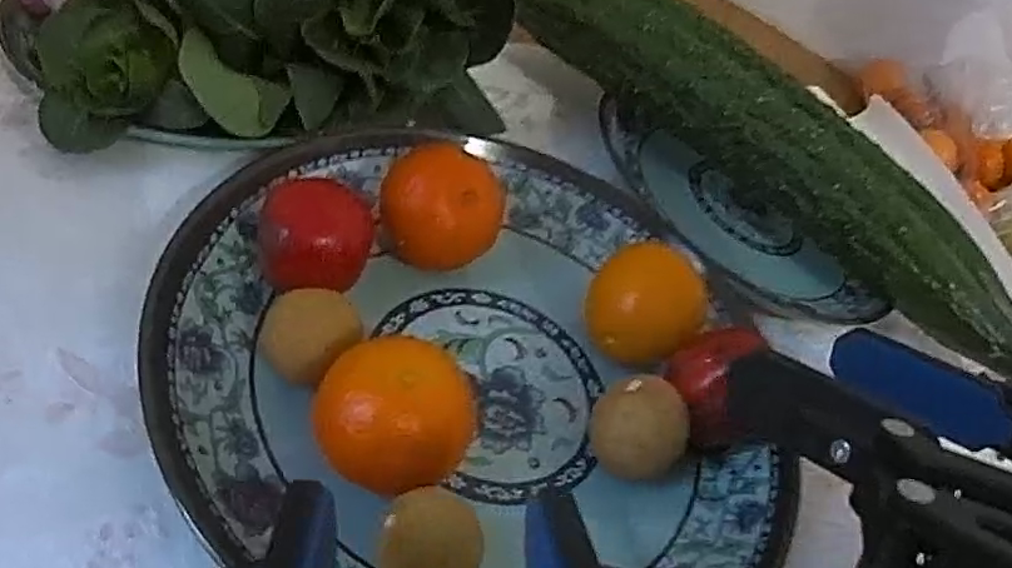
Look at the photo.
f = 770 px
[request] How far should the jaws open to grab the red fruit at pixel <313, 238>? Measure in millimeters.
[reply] It's about 29 millimeters across.
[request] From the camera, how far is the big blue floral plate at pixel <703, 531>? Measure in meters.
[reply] 0.183 meters or so.
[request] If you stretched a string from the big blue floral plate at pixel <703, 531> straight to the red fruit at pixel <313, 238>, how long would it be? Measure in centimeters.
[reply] Just about 12.3 centimeters.
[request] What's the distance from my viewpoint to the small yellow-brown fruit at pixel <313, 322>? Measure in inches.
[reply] Around 6.9 inches.
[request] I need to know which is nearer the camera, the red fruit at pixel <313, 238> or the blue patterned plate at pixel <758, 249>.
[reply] The red fruit sits closer.
